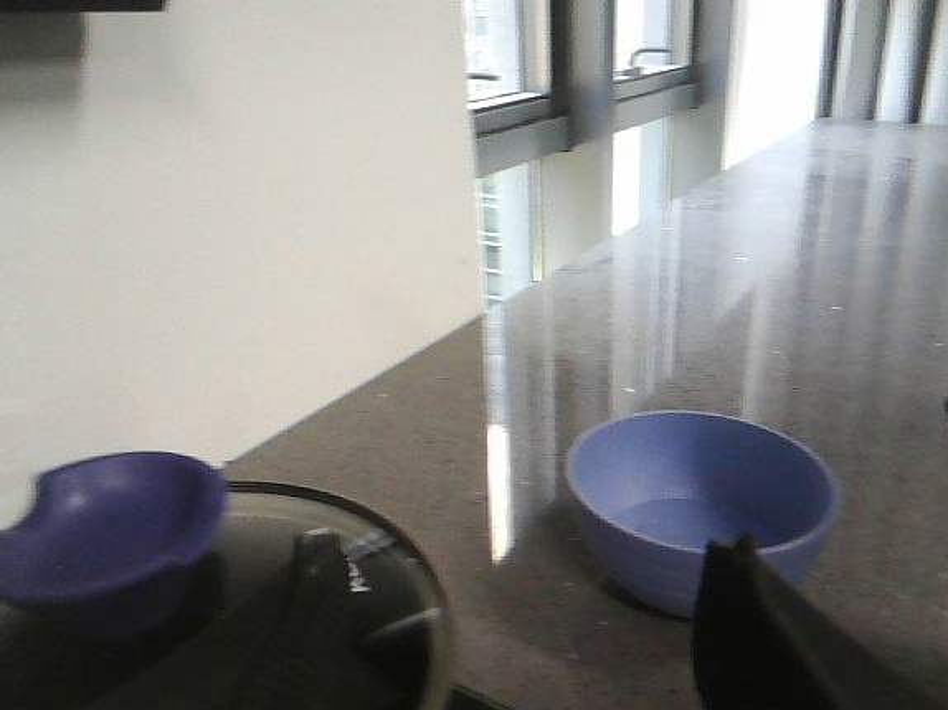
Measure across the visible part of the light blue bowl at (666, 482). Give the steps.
True size: about 14.9 cm
Opposite edges: (585, 538), (825, 463)
Apparent size = sqrt((825 - 585)^2 + (538 - 463)^2) = 251 px
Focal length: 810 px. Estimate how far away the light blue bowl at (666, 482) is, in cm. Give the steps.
Distance = focal length * true size / apparent size = 810 * 14.9 / 251 = 48.1 cm
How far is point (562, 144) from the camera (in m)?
1.639
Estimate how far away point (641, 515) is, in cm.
51.5
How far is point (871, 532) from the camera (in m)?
0.520
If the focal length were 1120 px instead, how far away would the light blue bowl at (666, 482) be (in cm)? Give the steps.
Distance = focal length * true size / apparent size = 1120 * 14.9 / 251 = 66.5 cm
